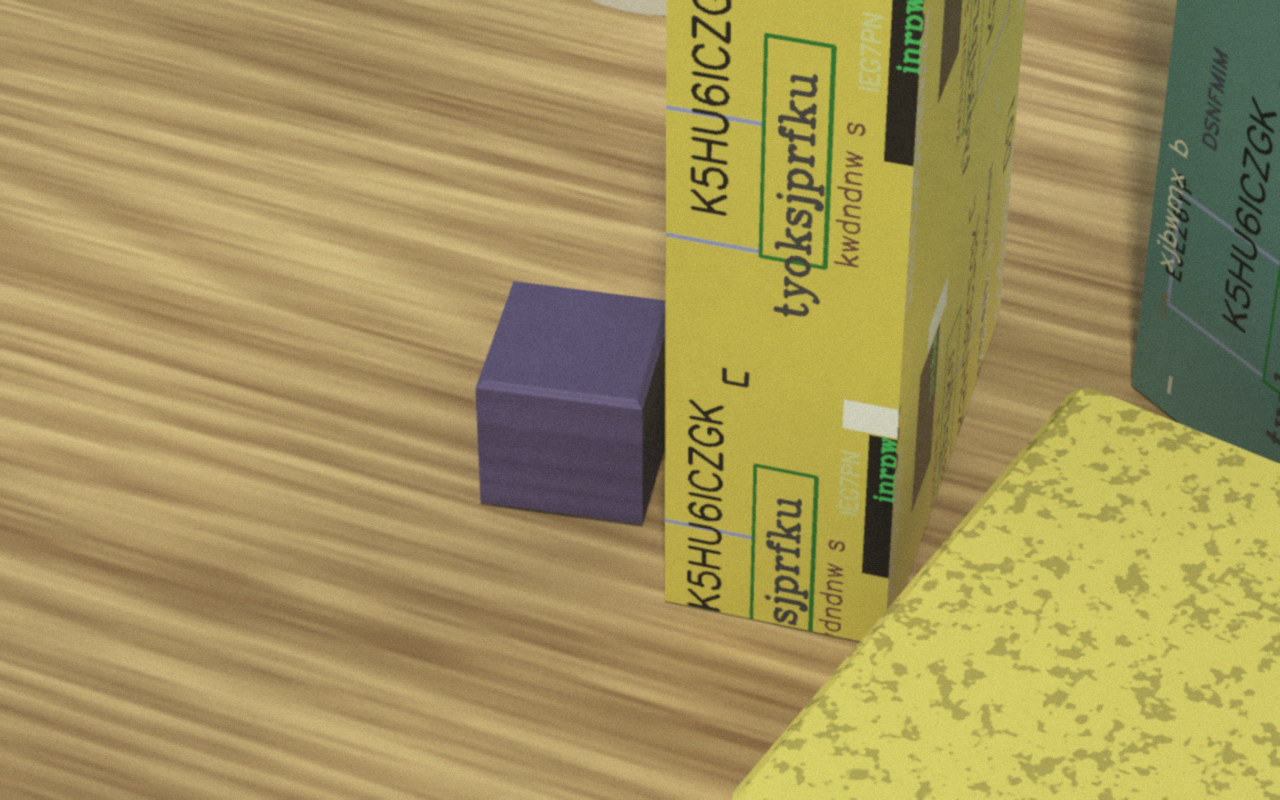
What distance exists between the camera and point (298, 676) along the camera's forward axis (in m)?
0.565

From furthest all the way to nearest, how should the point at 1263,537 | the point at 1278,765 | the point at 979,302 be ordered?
the point at 979,302 > the point at 1263,537 > the point at 1278,765

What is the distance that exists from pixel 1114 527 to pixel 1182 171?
2.82 inches

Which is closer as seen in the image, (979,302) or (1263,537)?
(1263,537)

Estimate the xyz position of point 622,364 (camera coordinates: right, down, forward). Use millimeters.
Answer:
(-3, -6, 579)

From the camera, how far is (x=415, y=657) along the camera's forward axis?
0.568m

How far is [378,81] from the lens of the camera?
0.683m

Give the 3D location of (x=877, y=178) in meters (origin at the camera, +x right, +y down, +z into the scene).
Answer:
(0.034, -0.031, 0.508)

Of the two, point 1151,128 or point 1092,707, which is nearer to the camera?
point 1092,707

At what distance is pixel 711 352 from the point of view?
1.768 feet

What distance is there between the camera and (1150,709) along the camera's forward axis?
1.672ft

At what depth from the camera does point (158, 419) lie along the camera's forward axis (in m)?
0.611

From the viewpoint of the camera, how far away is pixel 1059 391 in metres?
0.616

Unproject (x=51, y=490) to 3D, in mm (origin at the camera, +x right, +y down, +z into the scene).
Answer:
(-98, 15, 598)

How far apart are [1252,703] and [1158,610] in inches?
0.86

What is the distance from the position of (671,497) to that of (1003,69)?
0.088m

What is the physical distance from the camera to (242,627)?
0.573 m

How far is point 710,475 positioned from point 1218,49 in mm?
103

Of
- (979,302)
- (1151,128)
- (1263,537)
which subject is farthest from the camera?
(1151,128)

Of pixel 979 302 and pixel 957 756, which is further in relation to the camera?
pixel 979 302

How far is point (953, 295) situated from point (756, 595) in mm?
57

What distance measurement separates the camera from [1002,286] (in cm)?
63.7

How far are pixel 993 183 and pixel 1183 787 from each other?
0.423 feet
